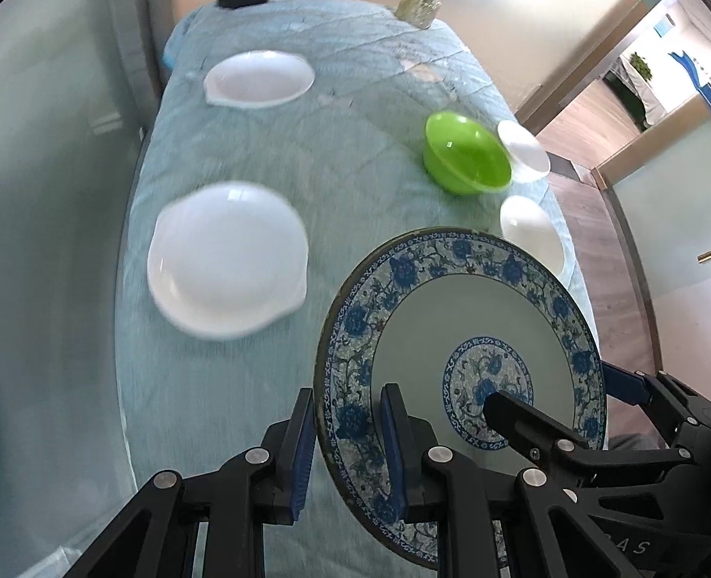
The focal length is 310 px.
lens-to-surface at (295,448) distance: 82 millimeters
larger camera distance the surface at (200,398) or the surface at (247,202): The surface at (247,202)
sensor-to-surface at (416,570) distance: 232 millimeters
